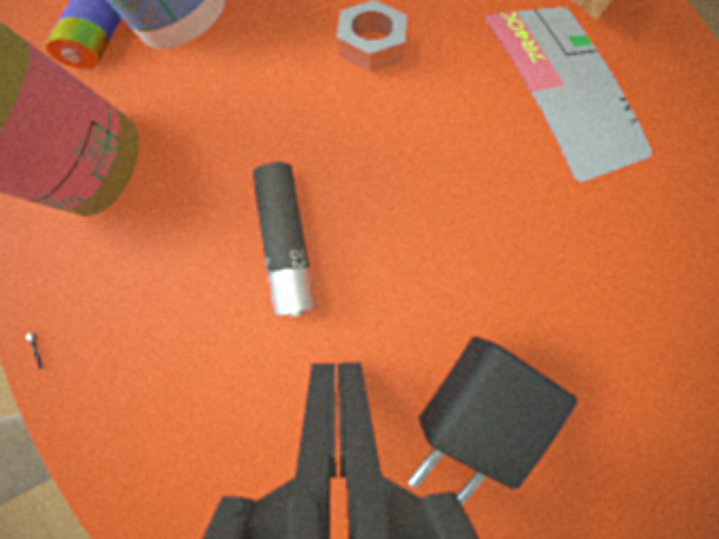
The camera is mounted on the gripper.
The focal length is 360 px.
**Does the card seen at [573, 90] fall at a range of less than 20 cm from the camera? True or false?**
True.

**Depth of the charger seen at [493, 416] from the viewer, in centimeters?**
The camera is 9.6 cm from the charger seen at [493, 416].

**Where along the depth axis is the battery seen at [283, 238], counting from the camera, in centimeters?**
Roughly 11.2 cm from the viewpoint.

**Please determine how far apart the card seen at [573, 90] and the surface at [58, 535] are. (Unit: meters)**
Just about 1.892 m.

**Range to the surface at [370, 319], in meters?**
Roughly 0.124 m.

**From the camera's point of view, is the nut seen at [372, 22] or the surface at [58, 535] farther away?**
Looks like the surface at [58, 535].

